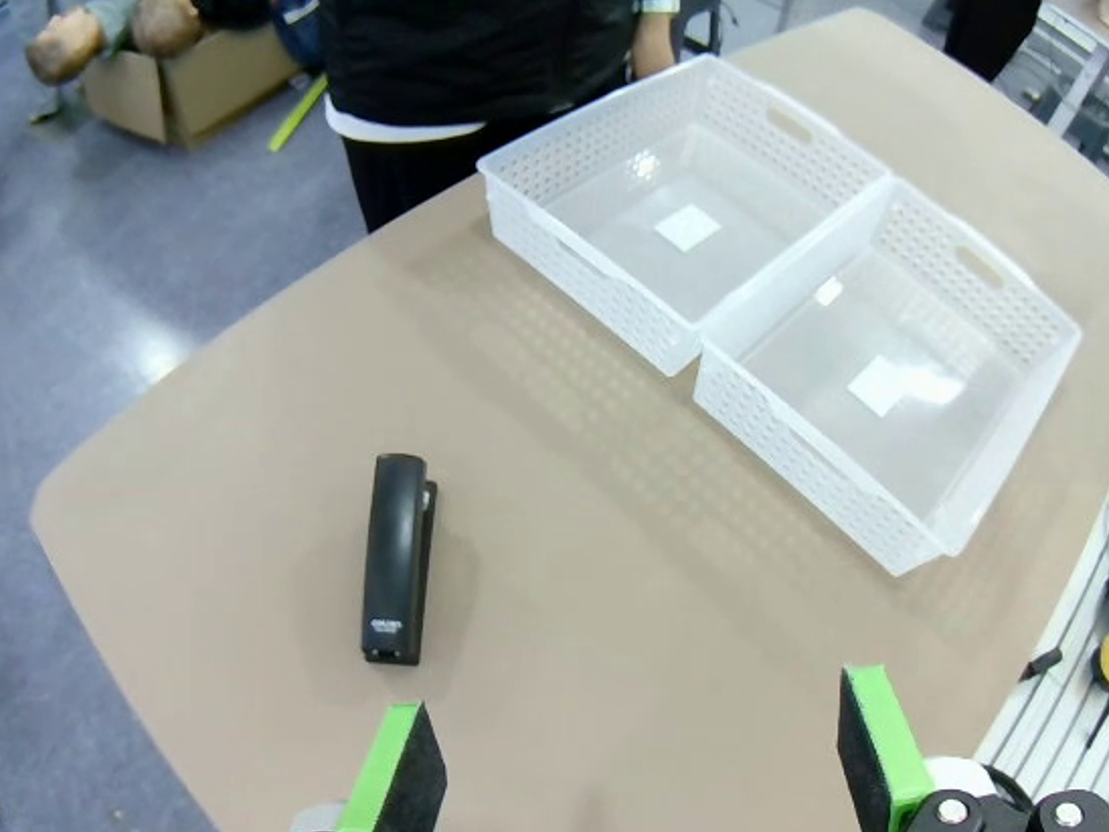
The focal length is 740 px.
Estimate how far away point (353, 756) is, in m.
0.393
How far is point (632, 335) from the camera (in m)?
0.520
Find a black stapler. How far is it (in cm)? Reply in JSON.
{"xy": [401, 523], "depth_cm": 40.1}
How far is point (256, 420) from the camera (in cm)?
47.8
